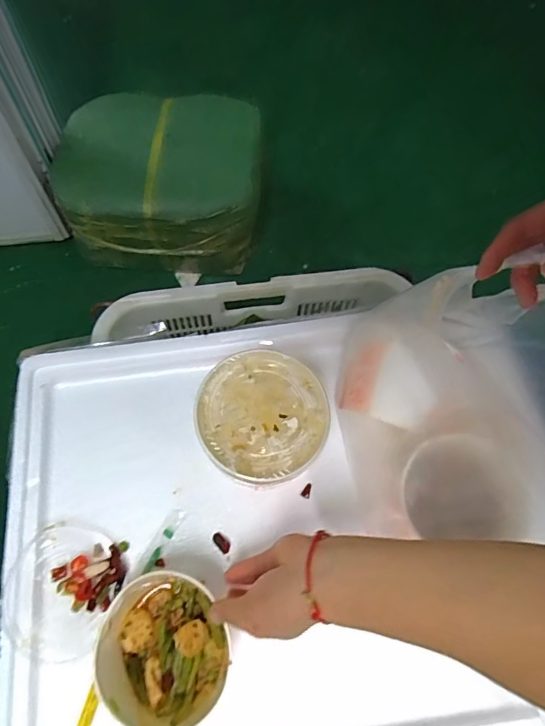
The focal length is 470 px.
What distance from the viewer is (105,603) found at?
505mm

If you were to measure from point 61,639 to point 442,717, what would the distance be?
37.2 cm

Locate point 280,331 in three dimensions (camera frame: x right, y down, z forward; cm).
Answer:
(0.5, -4.6, 60.1)

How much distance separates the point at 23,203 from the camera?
1.01m

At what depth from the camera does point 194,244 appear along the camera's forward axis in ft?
3.20

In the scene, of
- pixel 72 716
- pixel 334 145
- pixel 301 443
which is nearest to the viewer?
pixel 301 443

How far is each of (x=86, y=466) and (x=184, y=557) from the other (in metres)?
0.16

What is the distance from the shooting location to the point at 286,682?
0.52 m

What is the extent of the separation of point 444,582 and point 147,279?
959 mm

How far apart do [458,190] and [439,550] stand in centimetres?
129.5

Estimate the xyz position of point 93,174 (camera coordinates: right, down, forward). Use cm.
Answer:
(-39.7, -42.0, 96.3)

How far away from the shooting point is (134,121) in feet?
3.23

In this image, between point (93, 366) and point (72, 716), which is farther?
point (93, 366)

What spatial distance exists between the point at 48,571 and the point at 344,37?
1827 mm

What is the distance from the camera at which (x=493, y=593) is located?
285 mm

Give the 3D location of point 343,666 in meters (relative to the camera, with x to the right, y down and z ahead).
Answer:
(0.068, 0.311, 0.533)

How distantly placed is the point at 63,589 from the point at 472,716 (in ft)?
1.35

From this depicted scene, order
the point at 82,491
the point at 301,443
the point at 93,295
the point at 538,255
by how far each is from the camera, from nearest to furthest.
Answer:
the point at 538,255 → the point at 301,443 → the point at 82,491 → the point at 93,295

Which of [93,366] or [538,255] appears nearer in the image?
[538,255]

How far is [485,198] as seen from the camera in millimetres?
1375

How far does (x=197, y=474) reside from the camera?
1.840 feet

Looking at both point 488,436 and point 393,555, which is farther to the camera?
point 488,436

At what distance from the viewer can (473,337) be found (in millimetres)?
519
